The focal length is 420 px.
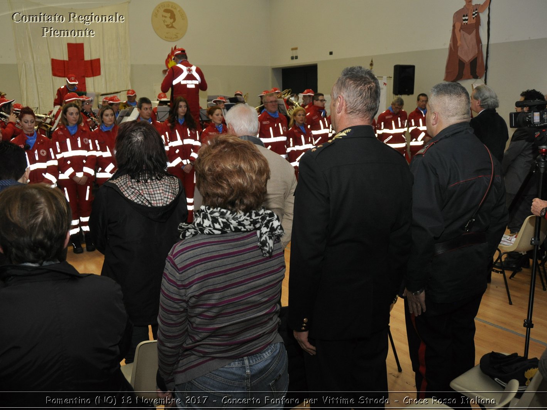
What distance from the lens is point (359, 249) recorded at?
1.78 m

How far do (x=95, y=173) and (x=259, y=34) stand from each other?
10383mm

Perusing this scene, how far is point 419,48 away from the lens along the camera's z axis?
10.2 m

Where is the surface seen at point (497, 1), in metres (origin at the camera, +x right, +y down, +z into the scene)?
(4.56, -4.14, 8.62)

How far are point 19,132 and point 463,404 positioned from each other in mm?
5873

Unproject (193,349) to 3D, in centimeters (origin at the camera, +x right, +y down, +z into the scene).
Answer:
(-27, 49, 144)

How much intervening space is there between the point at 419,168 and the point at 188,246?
1.32 metres

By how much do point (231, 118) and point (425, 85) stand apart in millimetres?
8965

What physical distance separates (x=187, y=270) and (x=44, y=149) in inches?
186

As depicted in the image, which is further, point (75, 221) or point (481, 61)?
point (481, 61)

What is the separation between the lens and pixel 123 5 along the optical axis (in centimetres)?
1165

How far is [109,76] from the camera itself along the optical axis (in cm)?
1177

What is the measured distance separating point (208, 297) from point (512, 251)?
3.43 metres

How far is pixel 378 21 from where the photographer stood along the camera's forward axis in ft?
36.1

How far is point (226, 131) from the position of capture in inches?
248

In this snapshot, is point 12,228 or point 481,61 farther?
point 481,61

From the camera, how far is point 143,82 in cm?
1239

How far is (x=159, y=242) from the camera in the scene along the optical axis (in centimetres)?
234

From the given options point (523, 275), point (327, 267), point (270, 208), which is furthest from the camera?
point (523, 275)

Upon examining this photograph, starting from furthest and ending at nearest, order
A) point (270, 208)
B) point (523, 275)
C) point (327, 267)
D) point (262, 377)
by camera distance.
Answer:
point (523, 275)
point (270, 208)
point (327, 267)
point (262, 377)

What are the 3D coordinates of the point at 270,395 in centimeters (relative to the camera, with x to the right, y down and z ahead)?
(-1, 68, 150)

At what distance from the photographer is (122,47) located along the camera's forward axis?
38.9 feet

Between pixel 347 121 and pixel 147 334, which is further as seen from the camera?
pixel 147 334
